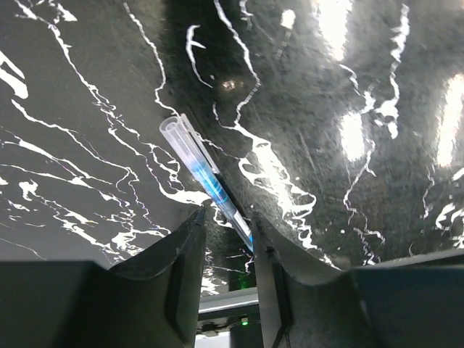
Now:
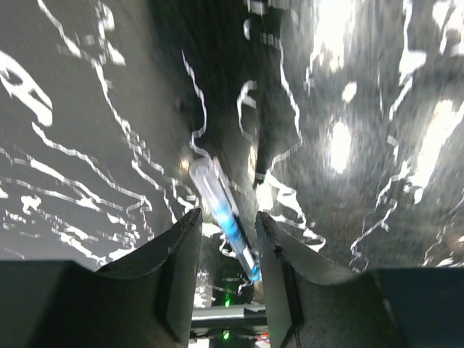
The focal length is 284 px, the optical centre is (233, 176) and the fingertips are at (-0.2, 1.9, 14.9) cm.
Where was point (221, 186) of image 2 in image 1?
[194, 143]
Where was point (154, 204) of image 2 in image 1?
[140, 175]
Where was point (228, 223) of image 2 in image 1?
[211, 182]
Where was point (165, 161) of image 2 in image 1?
[138, 124]
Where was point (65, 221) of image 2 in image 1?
[64, 206]
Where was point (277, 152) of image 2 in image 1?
[239, 99]
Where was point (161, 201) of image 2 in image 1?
[145, 171]
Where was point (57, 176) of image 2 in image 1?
[46, 155]
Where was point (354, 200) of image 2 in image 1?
[330, 145]
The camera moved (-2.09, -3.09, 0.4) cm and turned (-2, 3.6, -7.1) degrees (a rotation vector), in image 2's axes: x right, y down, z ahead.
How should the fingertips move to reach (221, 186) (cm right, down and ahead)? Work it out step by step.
Match in image 1: (194, 143)
Lens distortion: small
Without the rotation = (194, 143) rotated by (2, -3.6, 7.1) degrees = (181, 127)
Disparity in y = 127 - 186 = -59 px
Pixels from centre = 127 - 176 = -49 px
Depth = (focal length * move down - pixels from centre * move ahead) / disparity = (284 * (-3.09) - (-49) * 0.4) / (-59) = (-877.56 - (-19.6)) / (-59) = -857.96 / (-59) = 14.5 cm
Right of the camera = (x - centre x) * depth / focal length = (221 - 233) * 14.5 / 284 = -0.6 cm
Down from the camera = (y - centre y) * depth / focal length = (186 - 176) * 14.5 / 284 = 0.5 cm
Offset = (right, down, depth) - fingertips = (-0.6, 0.5, 14.5) - (-0.2, 1.9, 14.9) = (-0.4, -1.4, -0.4) cm
Is that point where the fingertips would close? maybe
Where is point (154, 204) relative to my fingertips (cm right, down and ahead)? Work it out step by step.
Match in image 1: (140, 175)
Lens distortion: small
Without the rotation = (140, 175) rotated by (2, -3.6, 7.1) degrees = (121, 152)
Disparity in y = 152 - 204 = -52 px
Pixels from centre = 152 - 176 = -24 px
Depth = (focal length * move down - pixels from centre * move ahead) / disparity = (284 * (-3.09) - (-24) * 0.4) / (-52) = (-877.56 - (-9.6)) / (-52) = -867.96 / (-52) = 16.7 cm
Right of the camera = (x - centre x) * depth / focal length = (154 - 233) * 16.7 / 284 = -4.6 cm
Down from the camera = (y - centre y) * depth / focal length = (204 - 176) * 16.7 / 284 = 1.6 cm
Offset = (right, down, depth) - fingertips = (-4.6, 1.6, 16.7) - (-0.2, 1.9, 14.9) = (-4.4, -0.3, 1.8) cm
Is that point where the fingertips would close? maybe
